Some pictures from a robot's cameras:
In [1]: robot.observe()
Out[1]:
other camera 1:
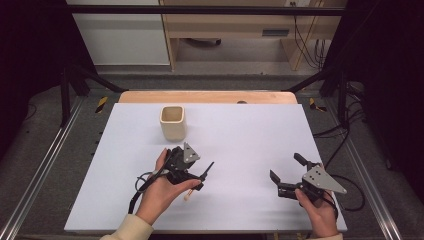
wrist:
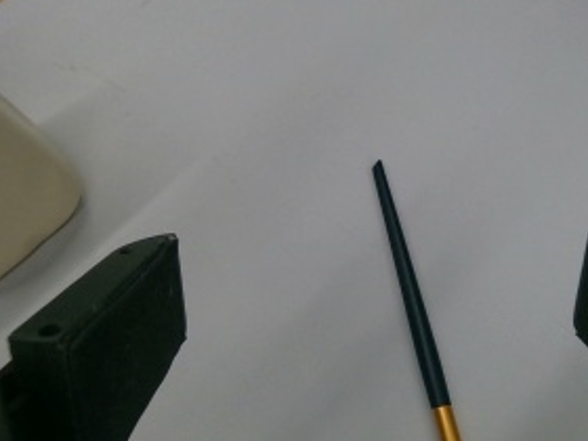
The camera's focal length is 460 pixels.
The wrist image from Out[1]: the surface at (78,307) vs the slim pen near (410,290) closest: the surface at (78,307)
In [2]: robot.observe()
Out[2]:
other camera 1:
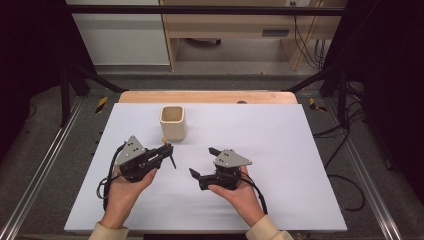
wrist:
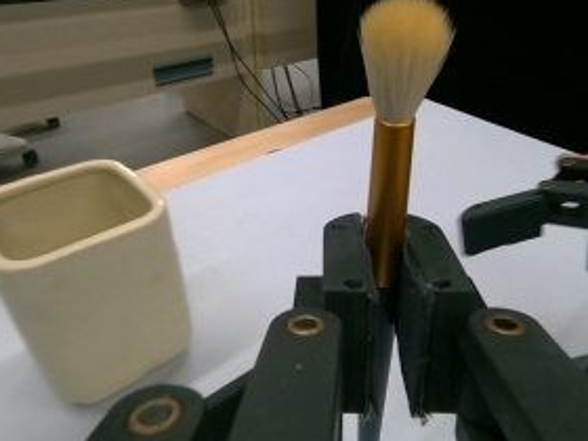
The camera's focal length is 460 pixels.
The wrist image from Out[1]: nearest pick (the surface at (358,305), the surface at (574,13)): the surface at (358,305)
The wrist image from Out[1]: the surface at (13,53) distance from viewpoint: 304 millimetres
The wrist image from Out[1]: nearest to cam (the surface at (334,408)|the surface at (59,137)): the surface at (334,408)
